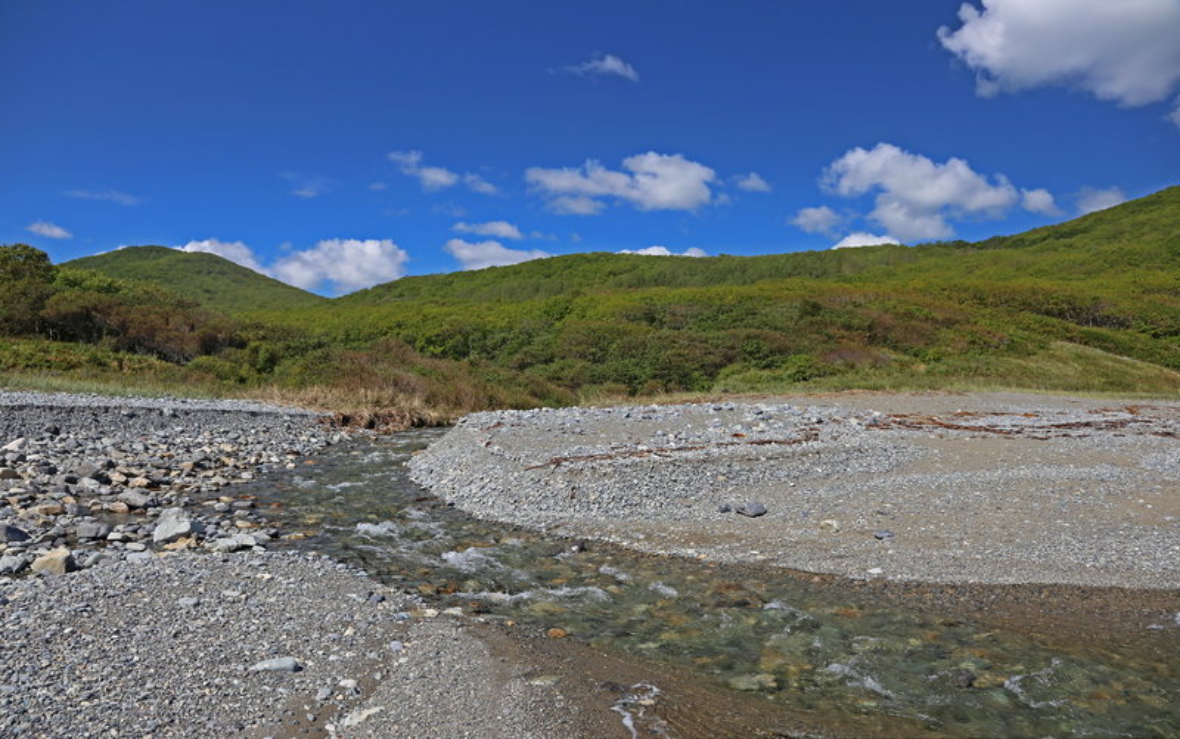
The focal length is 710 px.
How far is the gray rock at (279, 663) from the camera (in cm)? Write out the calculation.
Opposite edges: (248, 668), (303, 667)
Actual size ≈ 36.0 cm
Size in pixels = √((303 − 248)² + (668 − 667)²) = 55 px
Distance = focal length × actual size / size in pixels = 710 × 36.0 / 55 = 464.7 cm
